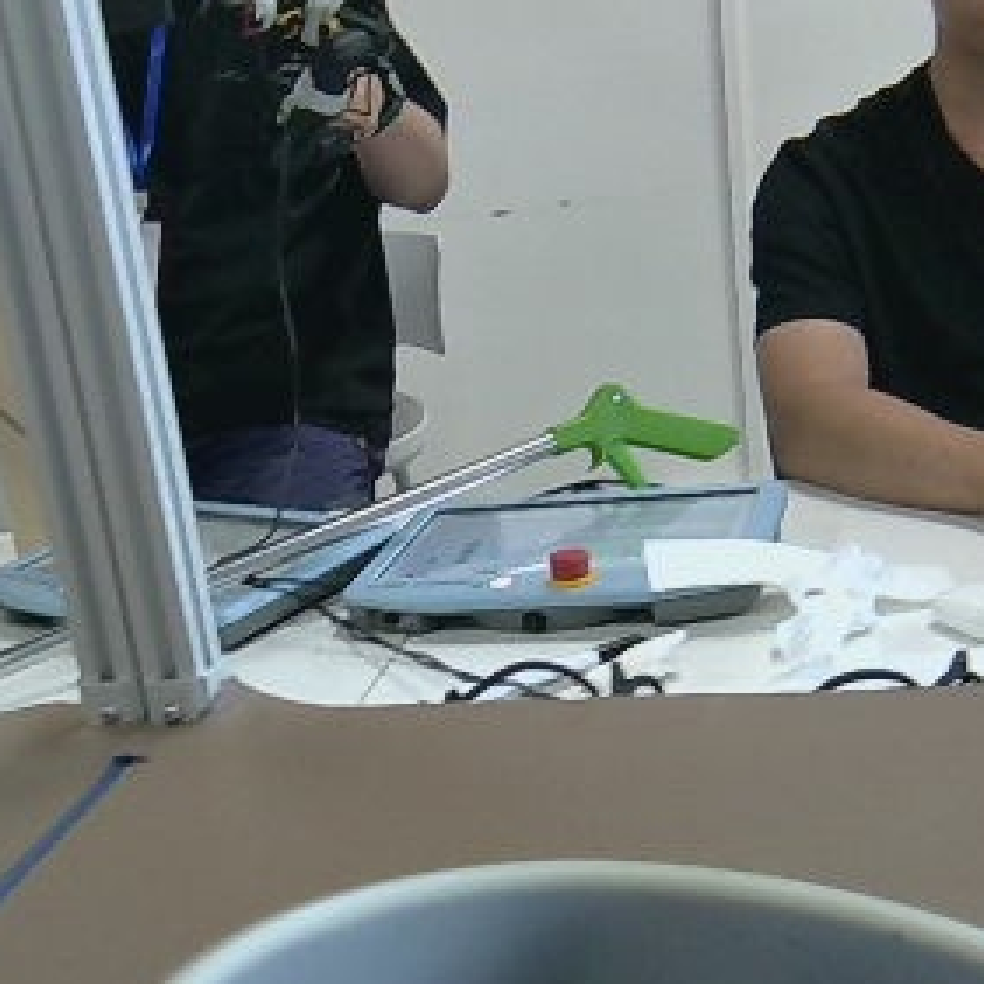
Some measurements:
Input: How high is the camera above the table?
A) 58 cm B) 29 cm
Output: B)
